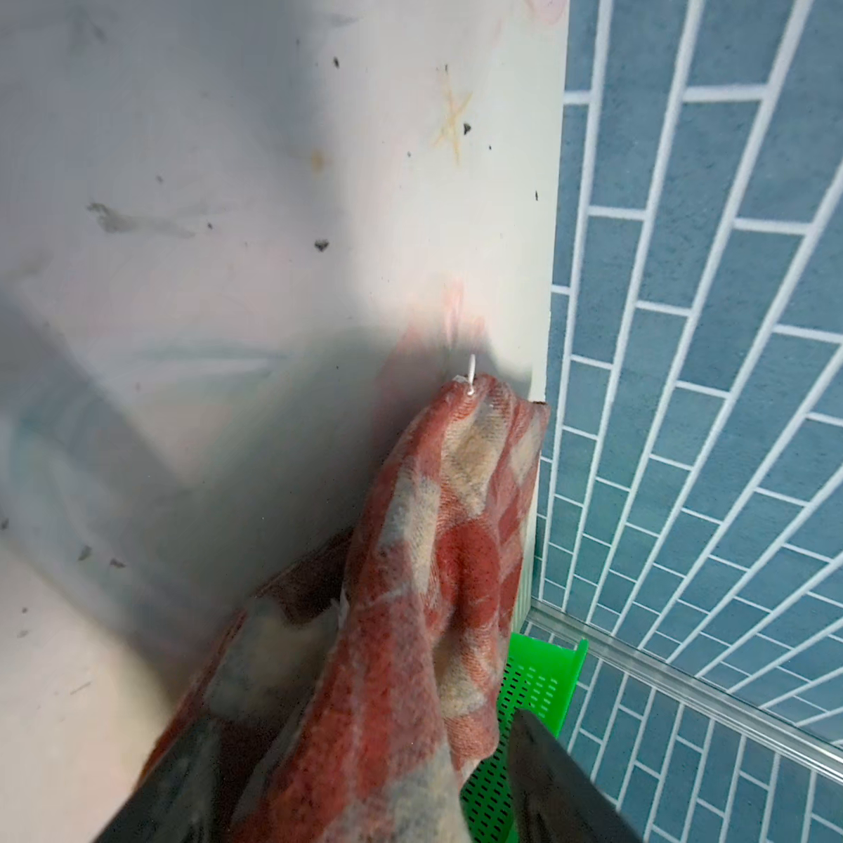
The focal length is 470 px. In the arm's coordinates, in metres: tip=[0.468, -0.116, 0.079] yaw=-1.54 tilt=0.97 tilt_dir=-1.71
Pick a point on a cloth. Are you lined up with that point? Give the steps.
Cloth: at (348, 683)
Where the gripper would land if it went straight down: (337, 711)
Gap right in the picture ≈ 0.007 m
Gap up in the picture ≈ -0.002 m
Picture right, in the arm's axes = (cos(yaw), sin(yaw)) = (cos(-1.54), sin(-1.54)) = (0.031, -1.000)
Picture up, in the arm's axes = (-sin(yaw), cos(yaw)) = (1.000, 0.031)
Move = gap right × picture right + gap up × picture up = 0.007 × (0.031, -1.000) + (-0.002) × (1.000, 0.031) = (-0.002, -0.007) m
Goal = tip + move = (0.468, -0.116) + (-0.002, -0.007) = (0.466, -0.123) m
Length of the move = √((-0.002)² + (-0.007)²) = 0.007 m
Lined up (within 0.02 m)? 0.007 < 0.02, so yes
